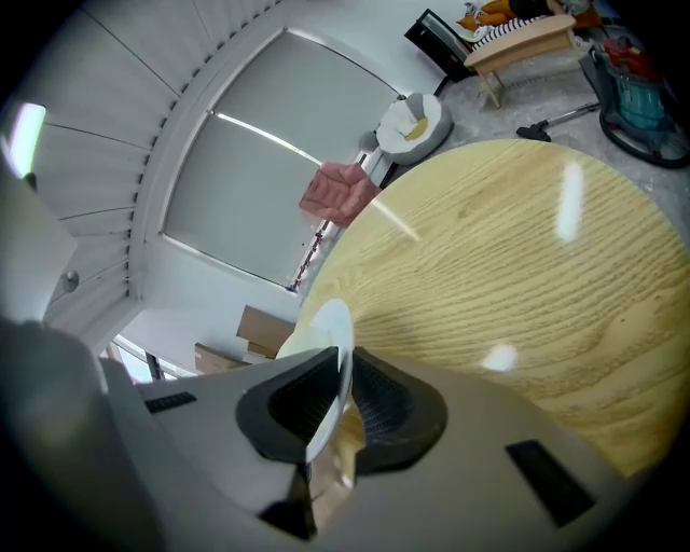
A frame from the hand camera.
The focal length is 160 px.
Identify the one closer to the camera: point (318, 156) or point (431, 308).
Options: point (318, 156) | point (431, 308)
Answer:
point (431, 308)
Please report the distance between the lens and point (205, 360).
Options: 2.73 m | 1.87 m | 1.28 m
Answer:
1.87 m
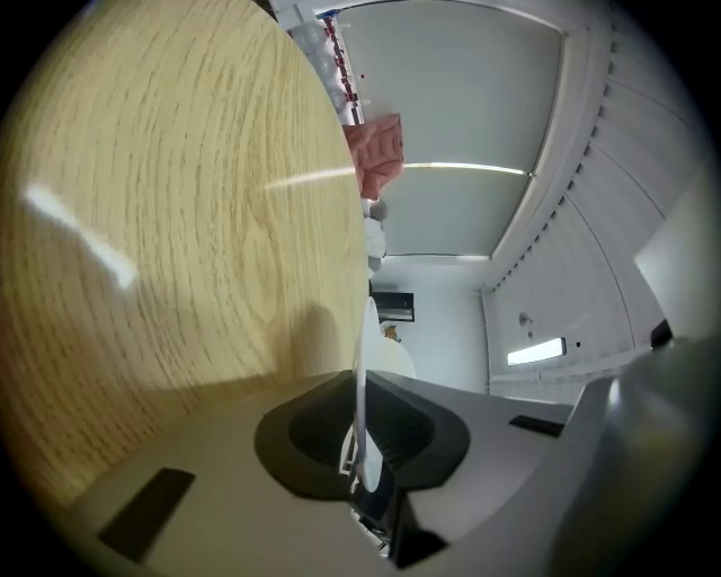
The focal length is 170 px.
Identify the one closer to the camera: point (368, 196) or point (443, 373).
Options: point (443, 373) | point (368, 196)
Answer:
point (368, 196)
Please report the distance between the lens and point (418, 301).
Options: 3.57 m | 1.35 m | 2.19 m
Answer:
3.57 m
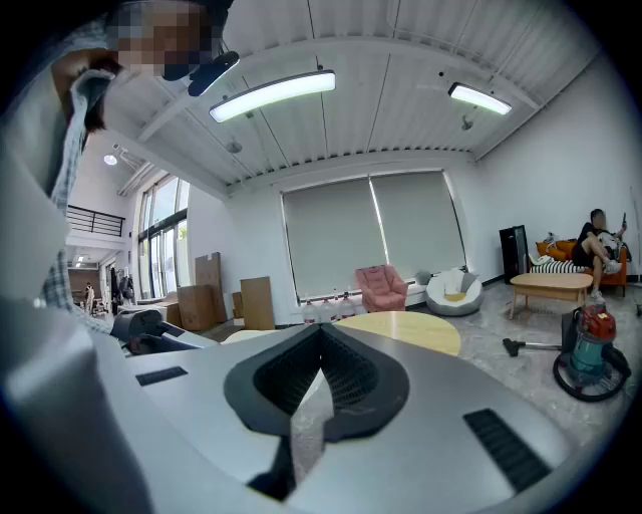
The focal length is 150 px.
Identify the one closer to the camera: point (329, 313) or point (417, 209).
Options: point (417, 209) | point (329, 313)
Answer:
point (329, 313)
Please report the distance between the lens and point (276, 174).
Options: 2.59 m | 4.56 m | 1.47 m
Answer:
2.59 m
